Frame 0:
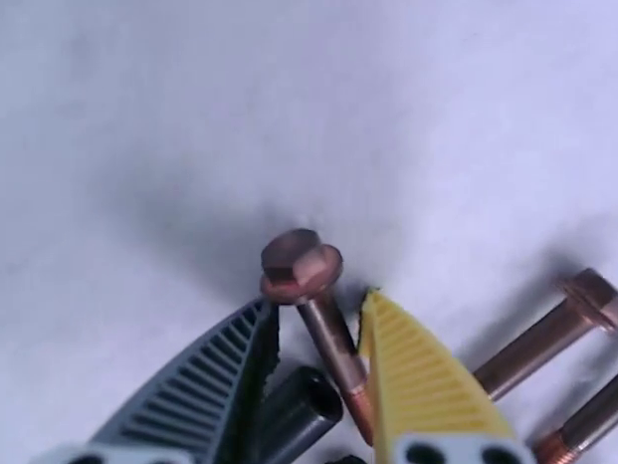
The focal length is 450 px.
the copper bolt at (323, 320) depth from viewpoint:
0.112 m
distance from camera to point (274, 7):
0.096 m
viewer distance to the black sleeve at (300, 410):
0.121 m
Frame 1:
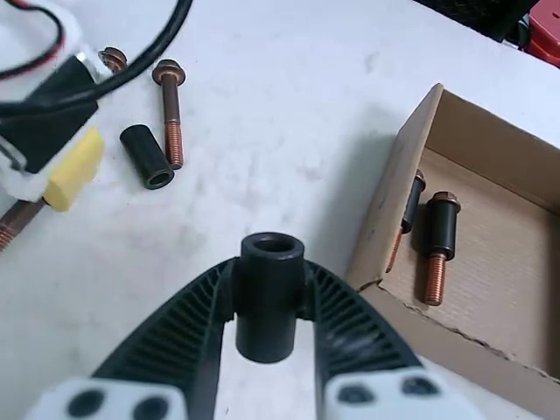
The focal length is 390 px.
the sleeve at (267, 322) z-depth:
0.123 m
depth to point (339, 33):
0.345 m
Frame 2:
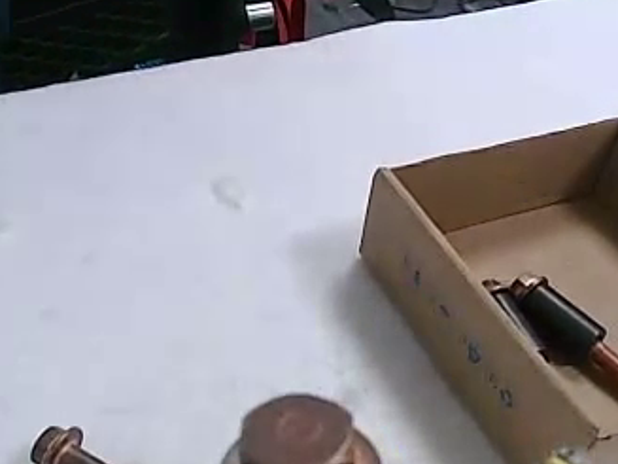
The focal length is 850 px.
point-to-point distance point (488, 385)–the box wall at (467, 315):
0.028 m
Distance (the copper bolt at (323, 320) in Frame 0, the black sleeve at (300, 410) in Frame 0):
0.028 m
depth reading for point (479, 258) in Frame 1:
0.263 m
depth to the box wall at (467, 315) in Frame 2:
0.329 m
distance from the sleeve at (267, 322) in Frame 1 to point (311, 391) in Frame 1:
0.093 m
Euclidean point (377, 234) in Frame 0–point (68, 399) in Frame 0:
0.100 m
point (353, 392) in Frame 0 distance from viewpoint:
0.120 m
